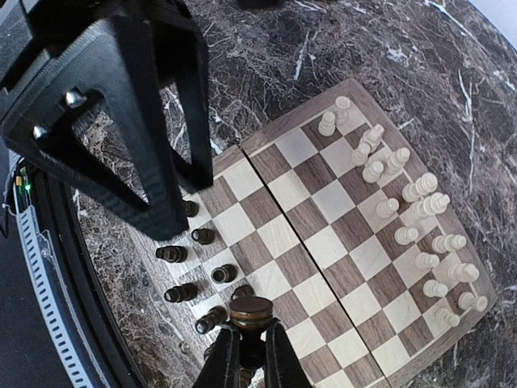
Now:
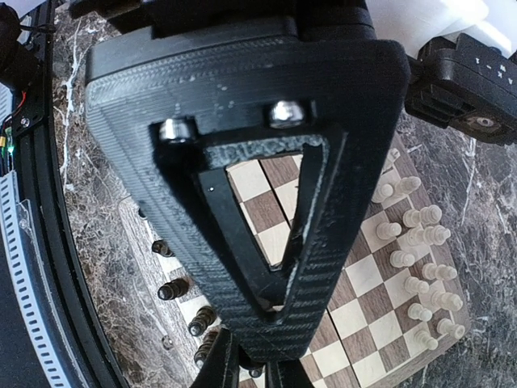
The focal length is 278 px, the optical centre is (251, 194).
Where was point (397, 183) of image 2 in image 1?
[389, 159]
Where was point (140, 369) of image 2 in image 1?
[164, 378]
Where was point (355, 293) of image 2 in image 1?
[362, 276]
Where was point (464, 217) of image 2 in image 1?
[472, 184]
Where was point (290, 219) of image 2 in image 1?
[286, 211]
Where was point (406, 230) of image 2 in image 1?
[408, 206]
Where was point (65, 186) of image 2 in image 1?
[79, 212]
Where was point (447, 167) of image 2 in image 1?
[445, 136]
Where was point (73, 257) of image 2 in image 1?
[92, 277]
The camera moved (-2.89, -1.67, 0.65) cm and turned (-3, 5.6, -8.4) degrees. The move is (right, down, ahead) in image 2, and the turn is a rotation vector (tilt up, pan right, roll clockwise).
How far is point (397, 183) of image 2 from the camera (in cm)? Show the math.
Match in image 1: (389, 159)
Lens distortion: too large to triangulate
Depth ~ 22.8 cm
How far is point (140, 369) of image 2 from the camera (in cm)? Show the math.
Match in image 1: (164, 378)
Lens distortion: too large to triangulate
Depth ~ 24.3 cm
